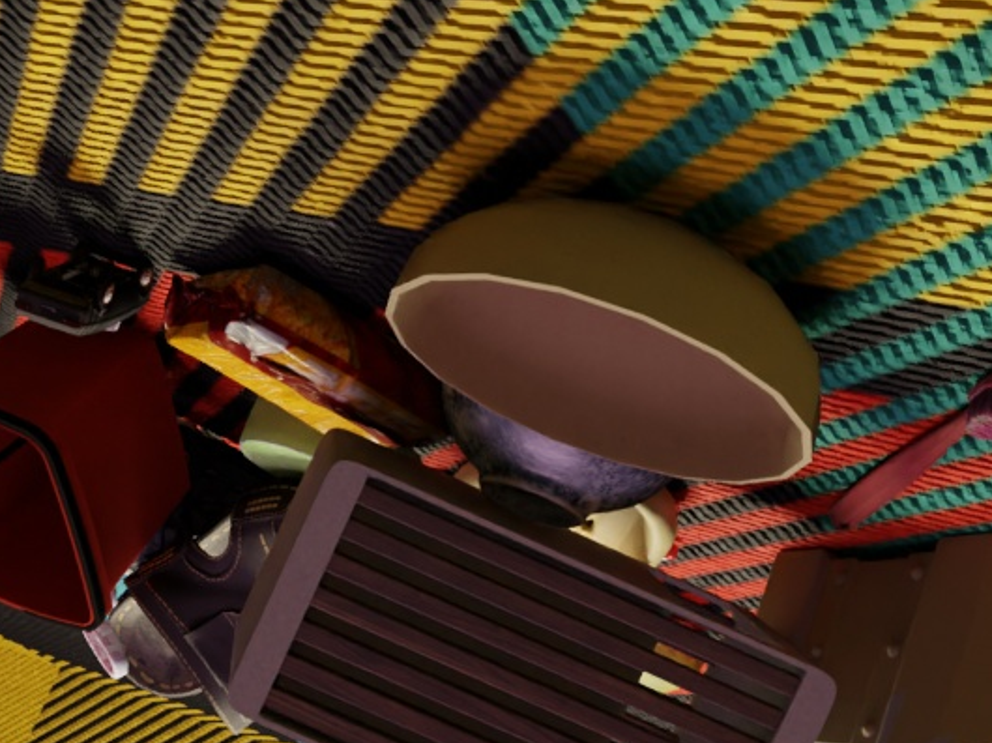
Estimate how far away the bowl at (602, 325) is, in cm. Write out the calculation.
Edges: (405, 265), (819, 421)
True span ≈ 15.3 cm
Span in pixels = √((819 − 405)² + (421 − 265)²) = 442 px
Focal length ≈ 1720 px
Distance from the camera = focal length × true span ÷ span in pixels = 1720 × 15.3 ÷ 442 = 59.5 cm
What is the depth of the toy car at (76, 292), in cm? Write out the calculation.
Edges: (20, 276), (141, 309)
True span ≈ 5.9 cm
Span in pixels = √((141 − 20)² + (309 − 276)²) = 125 px
Distance from the camera = focal length × true span ÷ span in pixels = 1720 × 5.9 ÷ 125 = 81.2 cm
